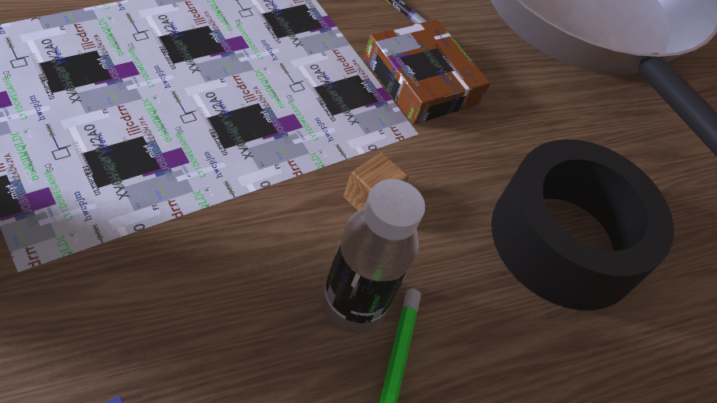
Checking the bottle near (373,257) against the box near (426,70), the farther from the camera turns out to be the box.
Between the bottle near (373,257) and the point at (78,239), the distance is 0.193 m.
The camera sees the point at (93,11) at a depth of 0.561 m.
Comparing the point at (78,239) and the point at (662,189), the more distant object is the point at (662,189).
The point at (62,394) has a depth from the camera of 0.388 m.
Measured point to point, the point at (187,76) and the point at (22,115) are 0.119 m apart.
